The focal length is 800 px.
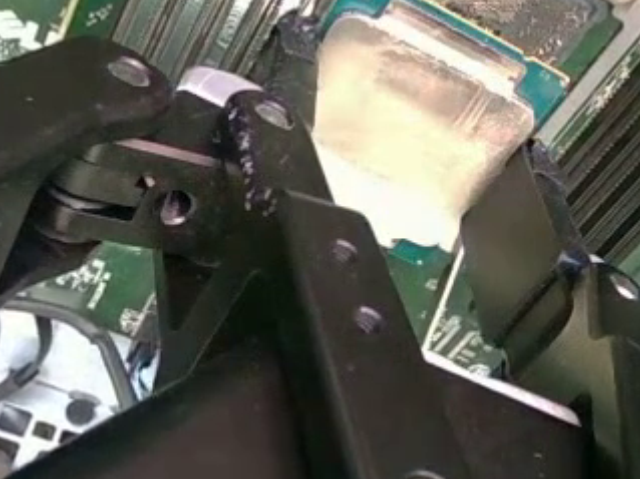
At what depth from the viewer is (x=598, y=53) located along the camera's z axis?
19.5 cm

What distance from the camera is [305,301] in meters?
0.078

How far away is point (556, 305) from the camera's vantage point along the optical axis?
0.119 m

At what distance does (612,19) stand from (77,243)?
0.145 meters

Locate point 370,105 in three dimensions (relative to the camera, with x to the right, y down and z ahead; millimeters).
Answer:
(9, -24, 141)

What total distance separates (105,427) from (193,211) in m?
0.045

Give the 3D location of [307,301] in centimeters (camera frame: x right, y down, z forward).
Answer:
(-0.1, 0.6, 7.8)

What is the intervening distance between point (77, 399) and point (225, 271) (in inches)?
9.31

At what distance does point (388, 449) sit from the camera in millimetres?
67

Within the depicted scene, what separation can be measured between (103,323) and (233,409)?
20.6cm

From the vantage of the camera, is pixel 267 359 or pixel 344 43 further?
pixel 344 43

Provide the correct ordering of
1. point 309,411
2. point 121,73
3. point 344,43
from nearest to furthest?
point 309,411
point 121,73
point 344,43

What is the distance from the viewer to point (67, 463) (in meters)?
0.062

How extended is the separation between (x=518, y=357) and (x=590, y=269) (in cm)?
1.7

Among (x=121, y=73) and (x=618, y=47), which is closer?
(x=121, y=73)

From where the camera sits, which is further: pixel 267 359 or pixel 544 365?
pixel 544 365

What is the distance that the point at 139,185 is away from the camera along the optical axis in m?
0.104

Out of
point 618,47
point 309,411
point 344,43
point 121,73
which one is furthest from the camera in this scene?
point 618,47

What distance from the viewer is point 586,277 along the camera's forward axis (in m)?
0.120

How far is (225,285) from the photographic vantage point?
0.321 feet

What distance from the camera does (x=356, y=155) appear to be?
0.485 feet

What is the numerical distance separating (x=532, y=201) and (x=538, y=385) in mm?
39

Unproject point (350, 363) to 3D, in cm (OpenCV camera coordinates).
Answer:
(0.3, 1.1, 7.3)
